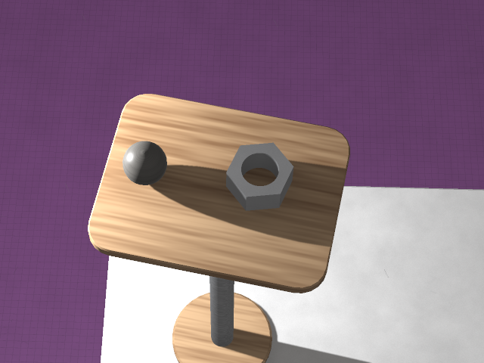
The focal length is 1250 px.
Query: How far does the camera sit from the ball at x=144, y=162? No need to be exact.
Result: Approximately 81 centimetres.
Query: Is the point at x=176, y=256 less than 200 centimetres away from where the picture was taken? Answer yes or no.
Result: Yes.
Query: Depth order question: does the nut at x=259, y=159 come after the point at x=216, y=317 going away from the camera? Answer yes or no.
Result: No.
Query: How far is the point at x=48, y=271 from where the picture was taken? No need to be exact.
Result: Approximately 196 centimetres.
Query: What's the distance from my viewpoint to the point at x=413, y=89? No need to be exact.
Result: Approximately 212 centimetres.
